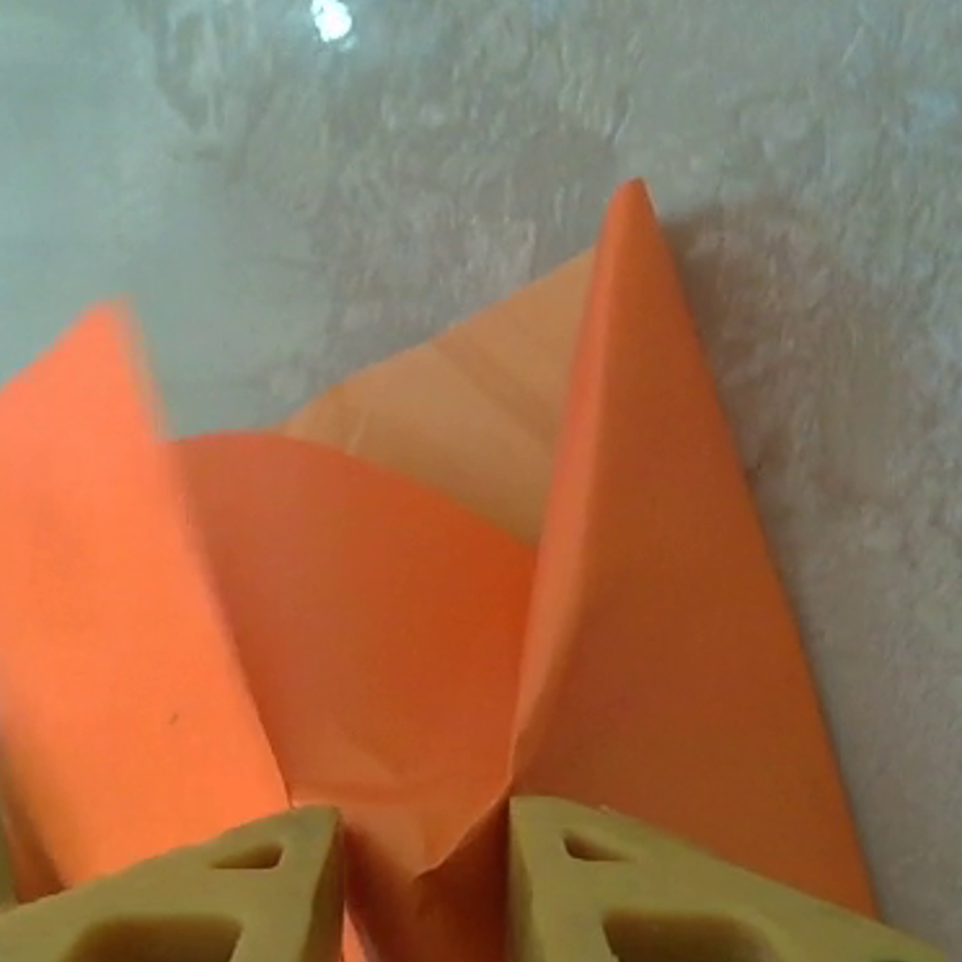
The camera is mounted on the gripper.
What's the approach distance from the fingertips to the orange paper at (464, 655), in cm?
Roughly 4.3 centimeters ahead of the tips.
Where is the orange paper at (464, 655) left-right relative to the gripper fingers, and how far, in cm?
Roughly 0.5 centimeters right.
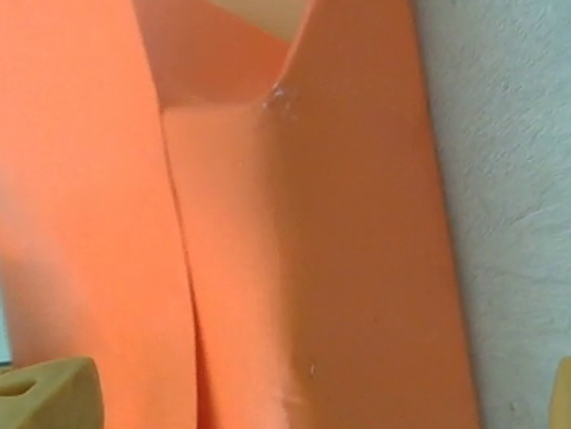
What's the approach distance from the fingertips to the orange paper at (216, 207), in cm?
Roughly 3.9 centimeters ahead of the tips.
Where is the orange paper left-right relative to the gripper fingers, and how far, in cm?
Roughly 2.2 centimeters left.
